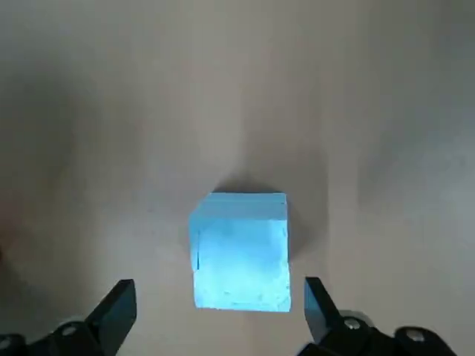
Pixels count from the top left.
[request] Which way is the blue foam block, left or right of the gripper jaws?
[reply] right
